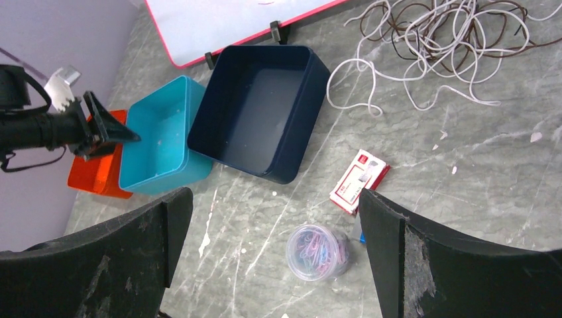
How far in front of the end effector tip, along its axis, is the navy bin at x=264, y=95?
Answer:
30.3cm forward.
How much lateral travel brings the tool tip in line with the red-and-white box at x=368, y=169?
Answer:
10.0cm to the right to line up with the red-and-white box.
Robot, how far forward along the gripper's pointing direction is the red-and-white box from your fingertips?
Answer:
I'd say 12.3cm.
left shift needed to align gripper with the navy bin at x=264, y=95? (yes/no)
Answer:
yes
